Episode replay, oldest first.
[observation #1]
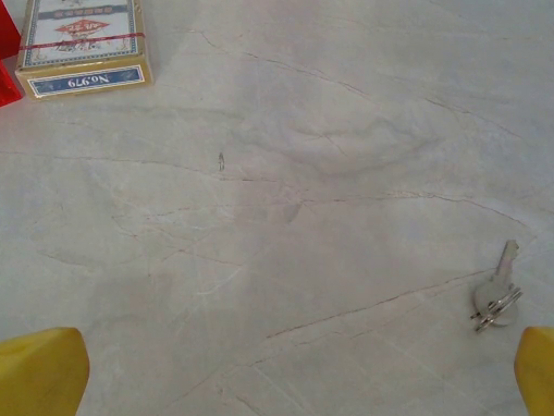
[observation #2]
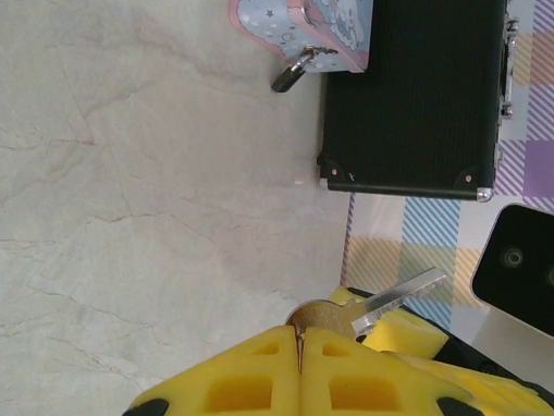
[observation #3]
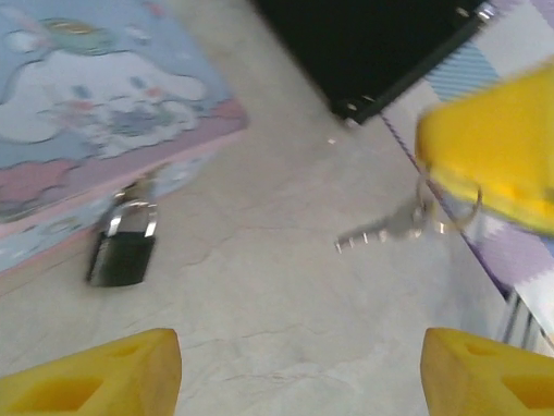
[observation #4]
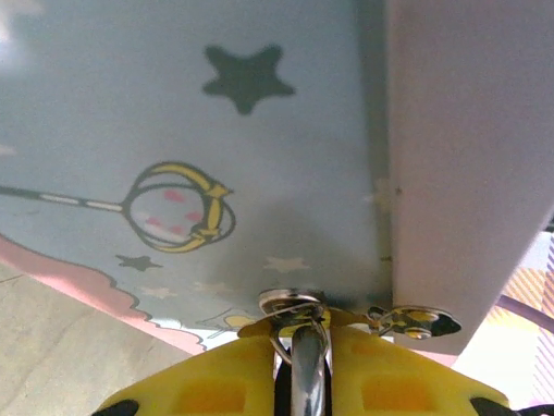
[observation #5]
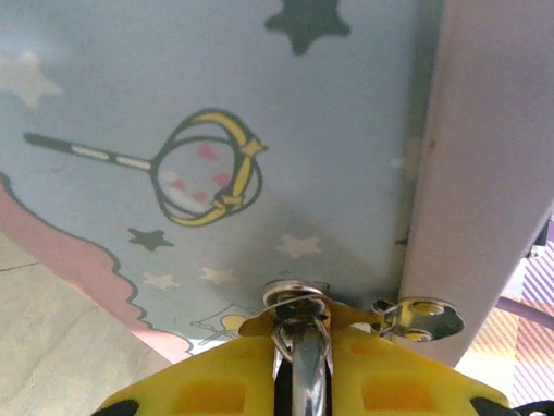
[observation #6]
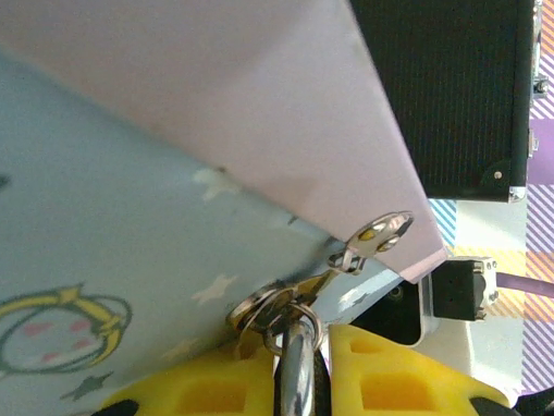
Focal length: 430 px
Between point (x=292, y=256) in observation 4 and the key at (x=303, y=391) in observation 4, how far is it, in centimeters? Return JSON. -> {"result_cm": 2.0}
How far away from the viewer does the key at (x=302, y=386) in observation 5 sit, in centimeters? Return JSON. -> {"result_cm": 6.3}
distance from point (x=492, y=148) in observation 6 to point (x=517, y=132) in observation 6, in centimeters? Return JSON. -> {"result_cm": 2.4}
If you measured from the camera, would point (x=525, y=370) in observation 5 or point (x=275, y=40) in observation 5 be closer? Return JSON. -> {"result": "point (x=275, y=40) in observation 5"}
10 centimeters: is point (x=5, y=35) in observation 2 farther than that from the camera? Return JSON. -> {"result": true}
